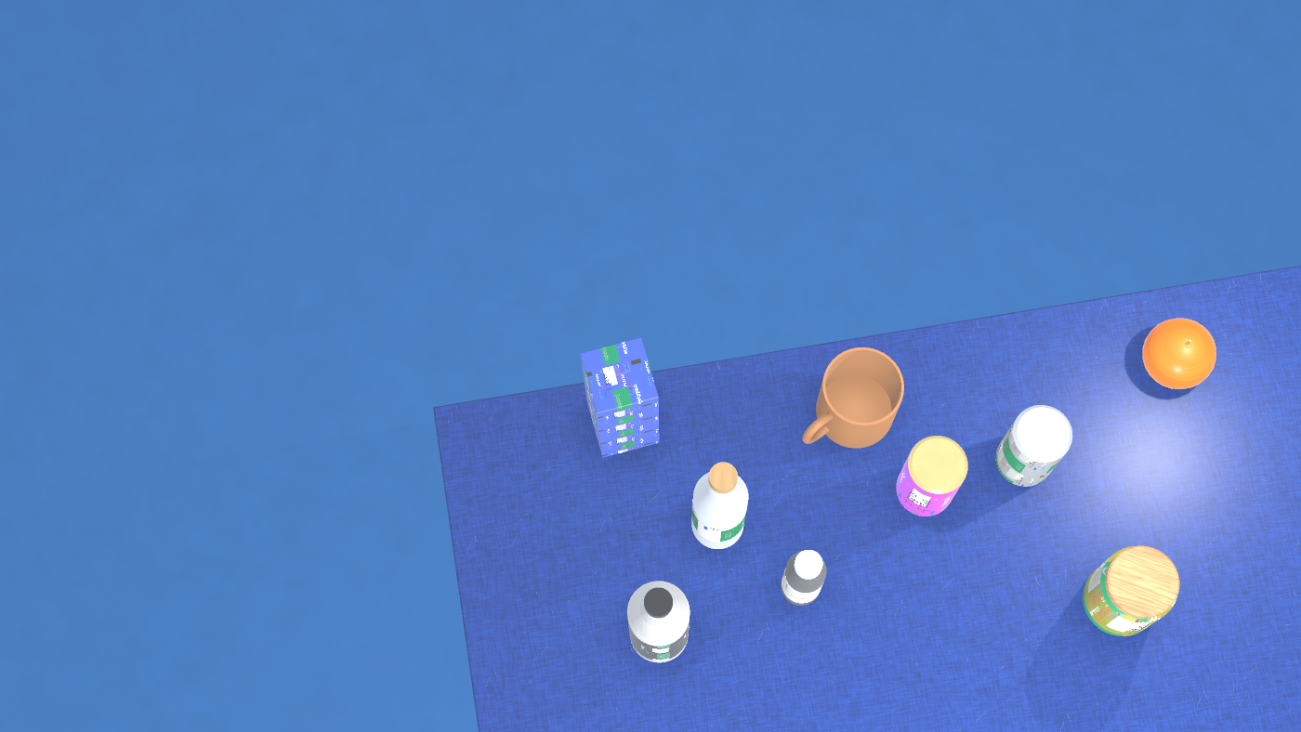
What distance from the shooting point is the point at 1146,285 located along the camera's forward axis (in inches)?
127.61

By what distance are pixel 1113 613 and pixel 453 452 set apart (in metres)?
0.768

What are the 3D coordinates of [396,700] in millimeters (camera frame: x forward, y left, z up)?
(3046, 406, -535)

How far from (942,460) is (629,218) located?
50.84 inches

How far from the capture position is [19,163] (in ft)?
10.908

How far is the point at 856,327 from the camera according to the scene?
322.4 cm

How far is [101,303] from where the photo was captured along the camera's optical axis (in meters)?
3.248

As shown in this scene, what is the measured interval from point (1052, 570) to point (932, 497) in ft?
0.619

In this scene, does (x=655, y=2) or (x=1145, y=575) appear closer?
(x=1145, y=575)

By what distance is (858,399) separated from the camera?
224.0 centimetres

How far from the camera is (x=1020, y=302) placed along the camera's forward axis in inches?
127.34

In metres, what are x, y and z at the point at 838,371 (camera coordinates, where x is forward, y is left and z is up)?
(2.215, -0.218, -0.006)

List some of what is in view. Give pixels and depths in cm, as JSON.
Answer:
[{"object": "bottle", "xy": [658, 620], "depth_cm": 199.1}]

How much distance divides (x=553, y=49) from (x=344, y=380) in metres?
0.700

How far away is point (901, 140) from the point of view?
130.84 inches

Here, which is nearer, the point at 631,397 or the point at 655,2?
the point at 631,397

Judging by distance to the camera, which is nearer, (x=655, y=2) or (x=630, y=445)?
(x=630, y=445)

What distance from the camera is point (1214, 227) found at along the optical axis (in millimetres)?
3271
